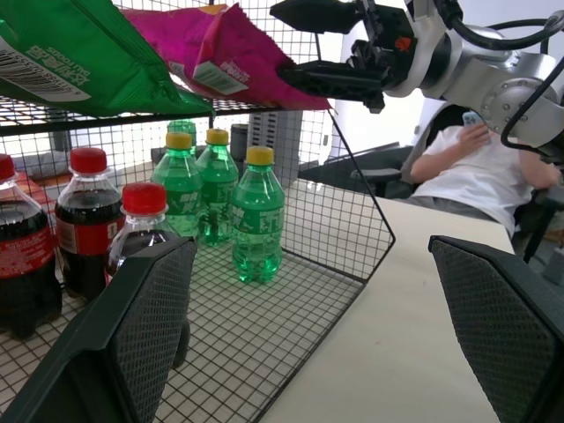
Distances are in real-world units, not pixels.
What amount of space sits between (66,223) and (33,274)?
51 millimetres

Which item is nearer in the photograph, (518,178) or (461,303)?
(461,303)

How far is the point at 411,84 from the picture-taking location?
28.6cm

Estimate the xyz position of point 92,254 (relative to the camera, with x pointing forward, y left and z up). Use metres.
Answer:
(0.326, 0.179, -0.038)

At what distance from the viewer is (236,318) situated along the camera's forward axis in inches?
14.09

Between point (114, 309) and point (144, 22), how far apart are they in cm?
27.1

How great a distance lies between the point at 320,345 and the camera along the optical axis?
335 mm

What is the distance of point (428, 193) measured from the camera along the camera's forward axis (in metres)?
1.152

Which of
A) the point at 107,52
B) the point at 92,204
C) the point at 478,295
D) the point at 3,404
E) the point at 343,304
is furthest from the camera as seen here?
the point at 343,304

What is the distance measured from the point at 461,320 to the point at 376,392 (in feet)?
0.792

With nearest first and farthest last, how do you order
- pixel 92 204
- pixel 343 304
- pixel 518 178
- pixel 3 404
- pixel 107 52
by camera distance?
pixel 107 52 → pixel 3 404 → pixel 92 204 → pixel 343 304 → pixel 518 178

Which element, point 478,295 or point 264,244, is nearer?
point 478,295

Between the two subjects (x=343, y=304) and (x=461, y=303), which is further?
(x=343, y=304)

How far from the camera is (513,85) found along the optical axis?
0.277 metres

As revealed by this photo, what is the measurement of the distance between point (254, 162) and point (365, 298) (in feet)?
0.674

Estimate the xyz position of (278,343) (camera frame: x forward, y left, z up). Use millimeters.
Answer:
(333, 2, -125)

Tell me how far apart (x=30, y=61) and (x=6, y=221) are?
0.701ft

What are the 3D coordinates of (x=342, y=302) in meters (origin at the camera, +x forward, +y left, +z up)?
(0.400, -0.070, -0.103)

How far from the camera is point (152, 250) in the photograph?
3.32 inches

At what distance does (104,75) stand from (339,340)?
30.3 cm

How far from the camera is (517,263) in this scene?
7.4cm

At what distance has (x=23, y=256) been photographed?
28.6 centimetres

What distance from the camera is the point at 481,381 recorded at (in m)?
0.078
